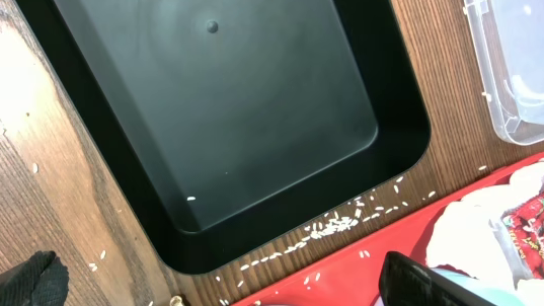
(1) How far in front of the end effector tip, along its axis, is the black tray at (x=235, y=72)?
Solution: 15.2 cm
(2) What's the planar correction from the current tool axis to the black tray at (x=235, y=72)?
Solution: 0.9 cm to the right, 2.3 cm up
